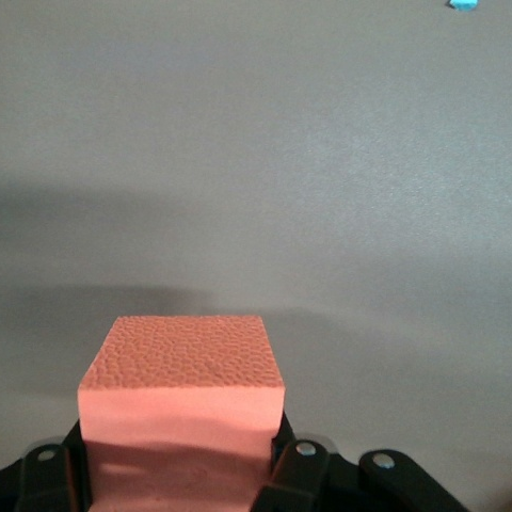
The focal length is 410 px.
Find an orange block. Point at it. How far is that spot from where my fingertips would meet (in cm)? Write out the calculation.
Where the fingertips would meet: pixel (186, 407), depth ~ 16.4 cm
Orange block: pixel (181, 394), depth ~ 11.8 cm
Ahead = object depth - fingertip depth = 11.8 - 16.4 = -4.6 cm
Right of the fingertips ~ 0.2 cm
Down from the fingertips ~ -2.1 cm
Total distance = sqrt(ahead**2 + right**2 + down**2) = sqrt((-4.6)**2 + 0.2**2 + (-2.1)**2) = 5.1 cm
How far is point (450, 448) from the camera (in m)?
0.251
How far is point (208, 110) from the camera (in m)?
0.226
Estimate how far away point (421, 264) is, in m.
0.235
